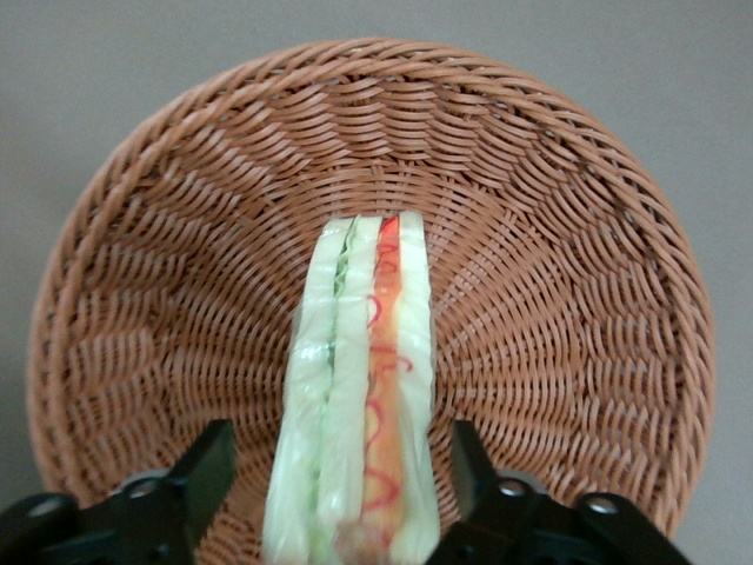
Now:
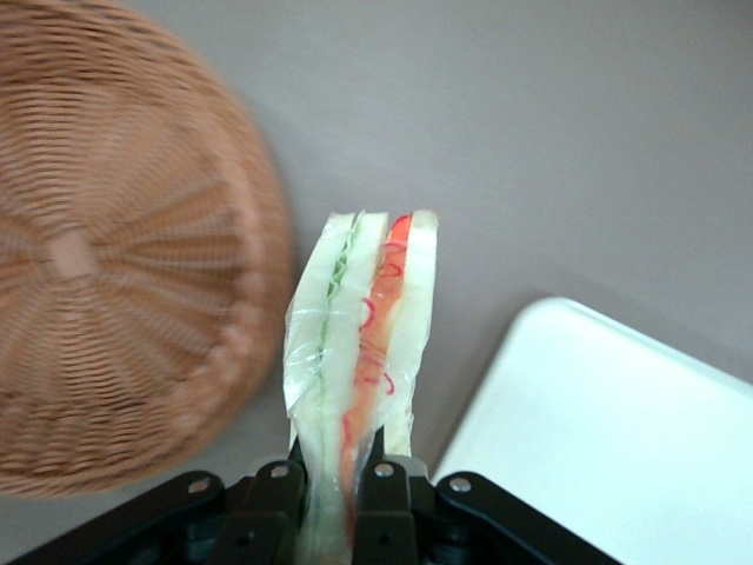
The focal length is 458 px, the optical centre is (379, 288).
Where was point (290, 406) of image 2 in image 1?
moved
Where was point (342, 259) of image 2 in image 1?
moved
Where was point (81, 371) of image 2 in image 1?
hidden
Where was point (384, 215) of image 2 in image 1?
moved
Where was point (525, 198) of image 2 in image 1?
out of view
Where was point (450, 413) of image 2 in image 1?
out of view
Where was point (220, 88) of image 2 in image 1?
[701, 288]
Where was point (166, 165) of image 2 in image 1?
[531, 313]
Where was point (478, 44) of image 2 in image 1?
out of view
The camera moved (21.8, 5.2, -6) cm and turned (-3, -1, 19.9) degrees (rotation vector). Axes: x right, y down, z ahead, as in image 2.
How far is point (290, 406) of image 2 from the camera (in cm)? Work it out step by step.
Match in image 1: it moved, so can't triangulate
Depth ≈ 13.7 cm
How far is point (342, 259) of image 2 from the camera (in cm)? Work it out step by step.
Match in image 1: it moved, so can't triangulate
Depth ≈ 15.8 cm
